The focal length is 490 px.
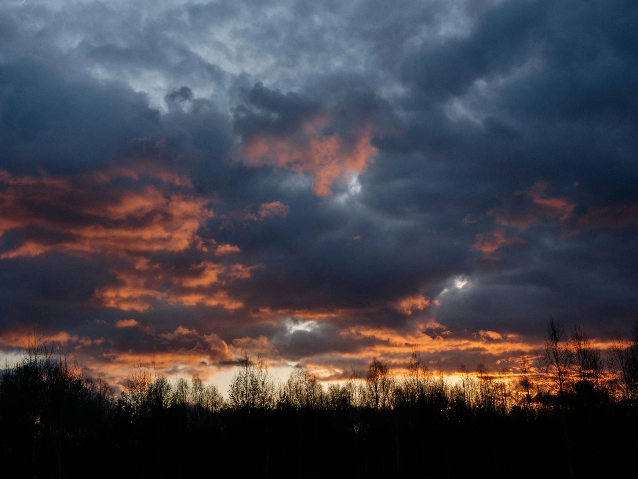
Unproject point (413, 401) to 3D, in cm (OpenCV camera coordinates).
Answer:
(1343, 2290, 6899)

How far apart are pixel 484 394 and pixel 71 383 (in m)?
54.4

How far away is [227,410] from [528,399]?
3921 cm

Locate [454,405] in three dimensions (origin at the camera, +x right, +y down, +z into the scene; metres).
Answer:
(19.56, 23.81, 70.00)

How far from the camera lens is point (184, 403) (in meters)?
77.1

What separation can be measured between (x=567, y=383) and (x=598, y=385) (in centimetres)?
644

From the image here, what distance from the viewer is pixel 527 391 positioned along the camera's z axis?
2368 inches

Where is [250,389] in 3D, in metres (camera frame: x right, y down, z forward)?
(-8.21, 17.93, 58.69)

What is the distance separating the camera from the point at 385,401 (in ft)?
235

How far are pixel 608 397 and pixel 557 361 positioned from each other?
10.1 meters

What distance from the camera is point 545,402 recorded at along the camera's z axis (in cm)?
5654

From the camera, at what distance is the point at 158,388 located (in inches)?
2521

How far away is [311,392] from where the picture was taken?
75.8 meters

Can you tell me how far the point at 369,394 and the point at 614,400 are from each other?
112 ft

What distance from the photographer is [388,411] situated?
7080cm

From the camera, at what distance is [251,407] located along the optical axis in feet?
192

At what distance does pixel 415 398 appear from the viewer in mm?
70475
